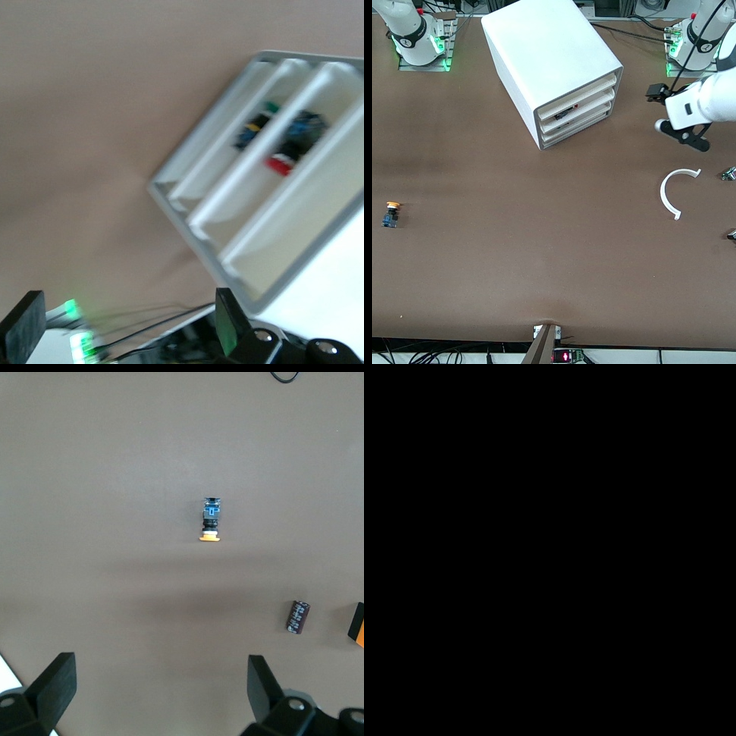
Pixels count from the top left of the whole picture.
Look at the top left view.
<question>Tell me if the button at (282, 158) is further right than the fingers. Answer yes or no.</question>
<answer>yes</answer>
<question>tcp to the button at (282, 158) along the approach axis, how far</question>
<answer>around 20.0 centimetres</answer>
